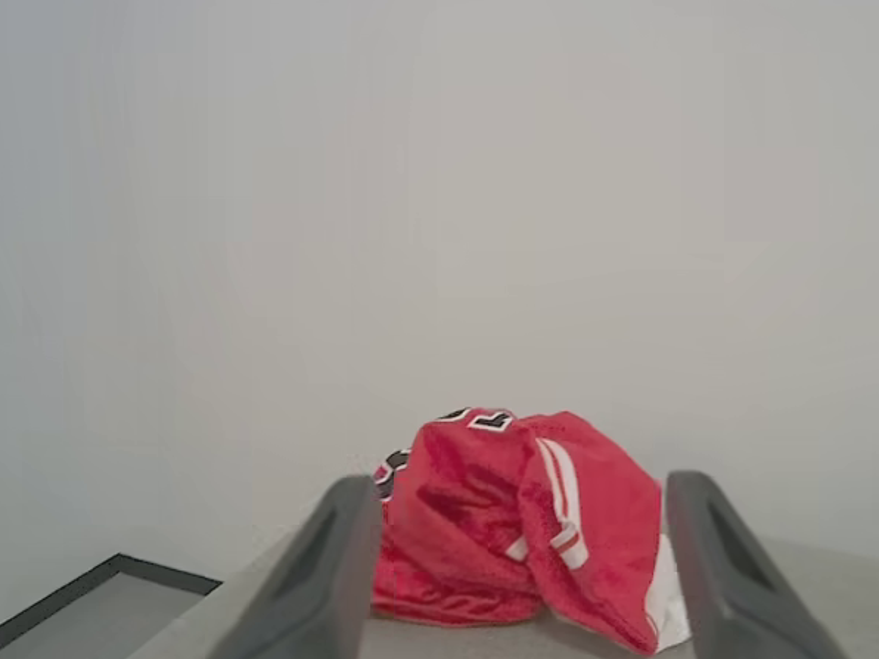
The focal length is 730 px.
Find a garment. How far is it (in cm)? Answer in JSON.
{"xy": [518, 496], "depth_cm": 37.1}
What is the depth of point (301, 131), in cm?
71.3
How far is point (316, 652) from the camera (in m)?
0.076
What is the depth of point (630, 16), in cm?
59.7
